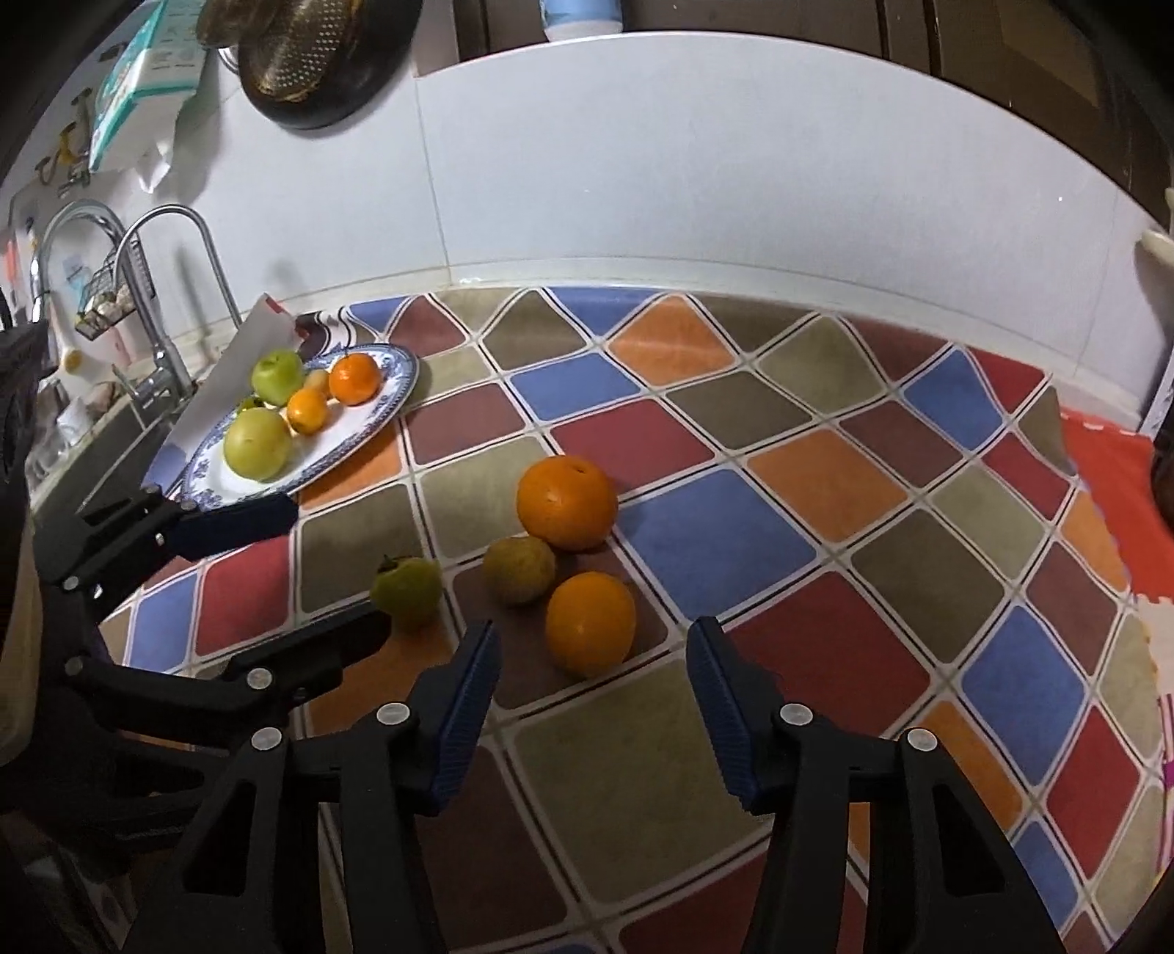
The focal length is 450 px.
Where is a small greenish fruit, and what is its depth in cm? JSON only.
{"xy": [405, 588], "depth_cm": 15.8}
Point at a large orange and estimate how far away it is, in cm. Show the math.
Position in the image: (569, 505)
Edges: (521, 479), (613, 523)
Size in pixels = sqrt((613 - 521)^2 + (523 - 479)^2) = 102 px
Real size: about 4.2 cm
Depth = focal length * real size / size in pixels = 450 * 4.2 / 102 = 18.5 cm
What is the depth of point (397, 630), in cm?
16.9
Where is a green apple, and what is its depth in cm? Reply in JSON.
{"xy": [279, 372], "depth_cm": 29.8}
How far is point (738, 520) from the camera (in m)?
0.197
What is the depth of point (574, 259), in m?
0.321
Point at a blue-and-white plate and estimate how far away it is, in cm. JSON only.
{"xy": [210, 481], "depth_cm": 24.9}
